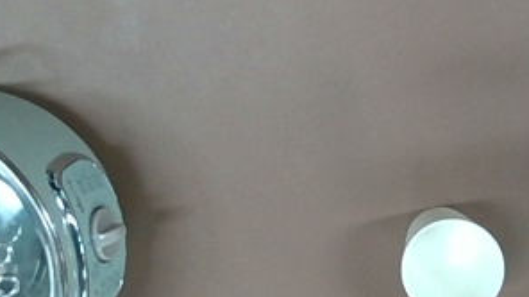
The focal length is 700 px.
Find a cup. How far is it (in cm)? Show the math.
Position in the image: (453, 265)
Edges: (401, 264), (504, 264)
Apparent span = 504 - 401 = 103 px
Actual span ≈ 7.7 cm
Depth = focal length · actual span / apparent span = 700 · 7.7 / 103 = 52.3 cm
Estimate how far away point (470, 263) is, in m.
0.513
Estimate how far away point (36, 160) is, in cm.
48.4
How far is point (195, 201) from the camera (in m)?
0.593
